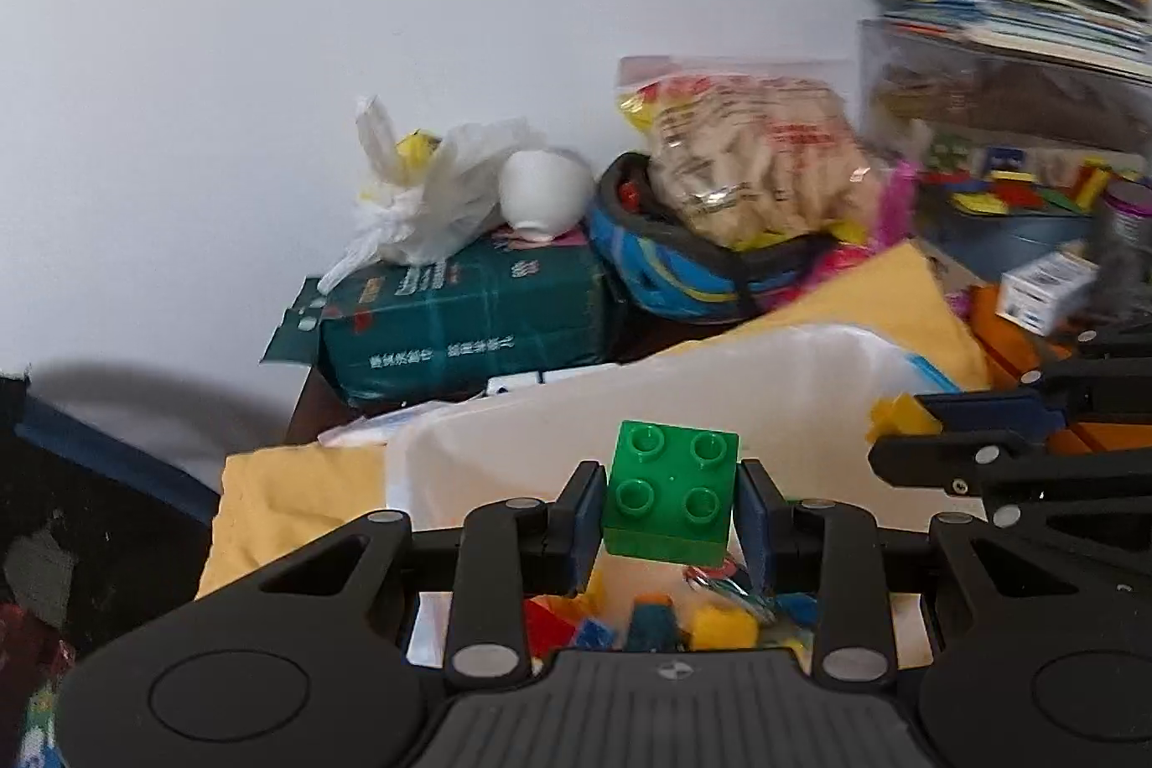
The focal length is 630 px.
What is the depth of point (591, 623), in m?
0.297
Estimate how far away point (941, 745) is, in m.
0.046
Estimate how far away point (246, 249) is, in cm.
58.3
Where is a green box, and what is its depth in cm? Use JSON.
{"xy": [469, 319], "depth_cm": 49.9}
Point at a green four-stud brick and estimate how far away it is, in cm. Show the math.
Pixel: (672, 490)
Opposite edges: (662, 562), (678, 426)
Size in the image = √((678 - 662)² + (562 - 426)²) = 137 px
Actual size ≈ 3.1 cm
Distance = focal length · actual size / size in the image = 630 · 3.1 / 137 = 14.3 cm
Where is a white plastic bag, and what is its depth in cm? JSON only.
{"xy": [435, 193], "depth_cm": 49.1}
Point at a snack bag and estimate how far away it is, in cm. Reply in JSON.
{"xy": [754, 151], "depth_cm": 52.6}
